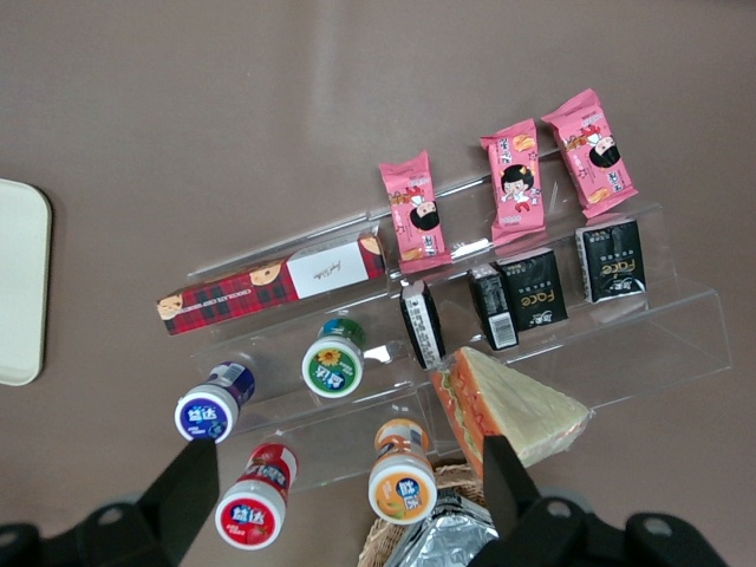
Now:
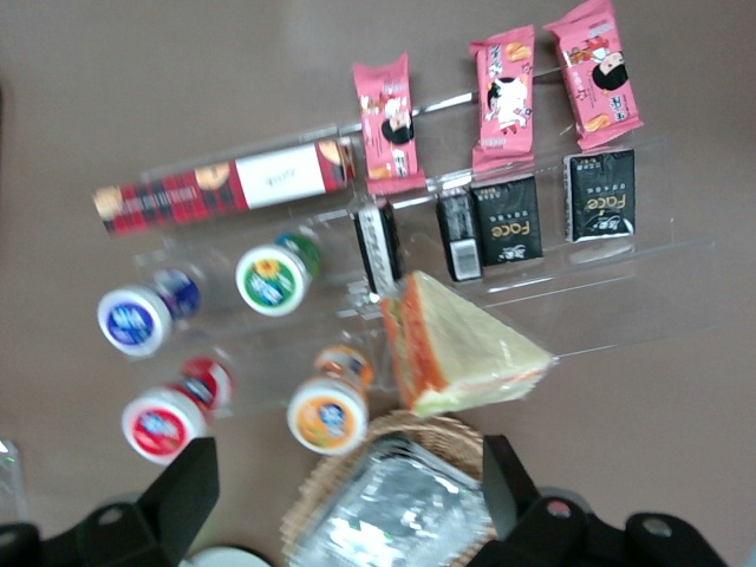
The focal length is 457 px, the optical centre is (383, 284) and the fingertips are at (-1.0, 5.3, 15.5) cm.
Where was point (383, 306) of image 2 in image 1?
[435, 380]
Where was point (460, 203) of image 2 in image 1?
[493, 282]
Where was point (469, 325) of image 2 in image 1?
[517, 391]
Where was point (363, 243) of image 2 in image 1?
[410, 325]
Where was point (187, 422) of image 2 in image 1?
[273, 509]
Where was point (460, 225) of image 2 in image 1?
[495, 300]
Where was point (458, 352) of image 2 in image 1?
[516, 420]
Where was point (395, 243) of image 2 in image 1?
[437, 321]
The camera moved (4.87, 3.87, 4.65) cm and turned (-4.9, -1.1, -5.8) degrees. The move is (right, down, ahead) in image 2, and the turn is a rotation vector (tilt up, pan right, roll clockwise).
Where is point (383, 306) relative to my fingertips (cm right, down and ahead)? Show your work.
In image 1: (435, 380)
Lens distortion: small
Without the rotation = (435, 380) rotated by (4.9, 1.1, 5.8) degrees = (435, 345)
Parallax in x = 435 - 383 = 52 px
Pixels from centre = 435 - 383 = 52 px
Depth = (focal length * move right - pixels from centre * move ahead) / parallax = (457 * 4.87 - 52 * 4.65) / 52 = (2225.59 - 241.8) / 52 = 1983.79 / 52 = 38.1 cm
Right of the camera = (x - centre x) * depth / focal length = (383 - 383) * 38.1 / 457 = 0.0 cm
Down from the camera = (y - centre y) * depth / focal length = (306 - 284) * 38.1 / 457 = 1.8 cm
Offset = (right, down, depth) - fingertips = (0.0, 1.8, 38.1) - (-1.0, 5.3, 15.5) = (1.0, -3.5, 22.6) cm
Between the fingers? no
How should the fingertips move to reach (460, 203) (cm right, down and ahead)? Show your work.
In image 1: (493, 282)
Lens distortion: small
Without the rotation = (493, 282) rotated by (4.9, 1.1, 5.8) degrees = (504, 254)
Parallax in y = 254 - 203 = 51 px
Pixels from centre = 254 - 284 = -30 px
Depth = (focal length * move down - pixels from centre * move ahead) / parallax = (457 * 3.87 - (-30) * 4.65) / 51 = (1768.59 - (-139.5)) / 51 = 1908.09 / 51 = 37.4 cm
Right of the camera = (x - centre x) * depth / focal length = (460 - 383) * 37.4 / 457 = 6.3 cm
Down from the camera = (y - centre y) * depth / focal length = (203 - 284) * 37.4 / 457 = -6.6 cm
Offset = (right, down, depth) - fingertips = (6.3, -6.6, 37.4) - (-1.0, 5.3, 15.5) = (7.3, -11.9, 21.9) cm
Between the fingers? no
